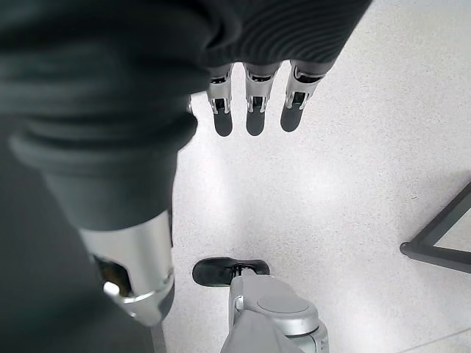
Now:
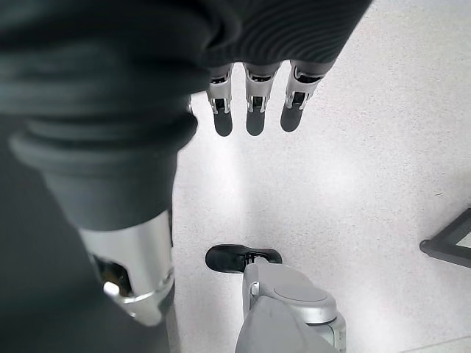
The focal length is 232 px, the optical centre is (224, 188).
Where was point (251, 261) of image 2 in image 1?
[238, 273]
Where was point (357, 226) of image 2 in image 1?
[340, 232]
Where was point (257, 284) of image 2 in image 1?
[241, 298]
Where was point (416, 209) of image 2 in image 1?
[394, 213]
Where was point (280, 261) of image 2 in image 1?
[267, 271]
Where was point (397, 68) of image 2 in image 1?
[368, 80]
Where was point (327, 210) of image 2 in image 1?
[311, 218]
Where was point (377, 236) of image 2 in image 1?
[359, 241]
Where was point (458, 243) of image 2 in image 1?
[435, 244]
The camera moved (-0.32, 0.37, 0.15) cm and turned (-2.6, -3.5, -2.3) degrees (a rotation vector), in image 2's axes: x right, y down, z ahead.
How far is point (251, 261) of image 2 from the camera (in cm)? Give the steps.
Match in image 1: (238, 273)
Lens distortion: small
With the camera's turn undone = (238, 273) rotated by (2.6, 3.5, 2.3) degrees = (249, 262)
Shift in x = 249 - 251 = -2 px, too small to triangulate
Estimated depth ≈ 48.7 cm
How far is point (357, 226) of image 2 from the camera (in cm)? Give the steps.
Match in image 1: (340, 232)
Lens distortion: small
With the camera's turn undone = (340, 232) rotated by (2.6, 3.5, 2.3) degrees = (356, 227)
Shift in x = 356 - 357 = -1 px, too small to triangulate
Estimated depth ≈ 55.5 cm
